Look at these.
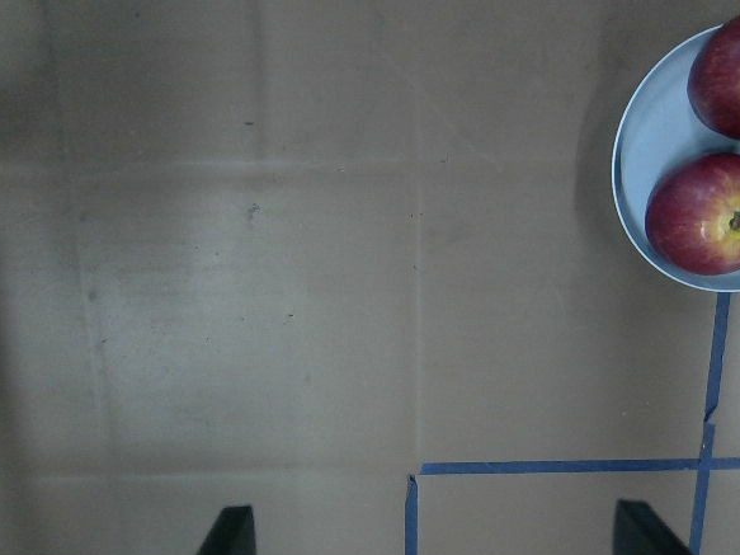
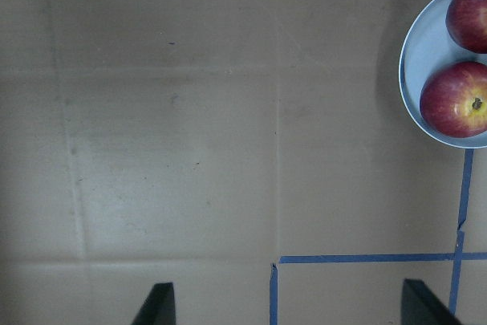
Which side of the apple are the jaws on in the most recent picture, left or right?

left

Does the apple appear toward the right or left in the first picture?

right

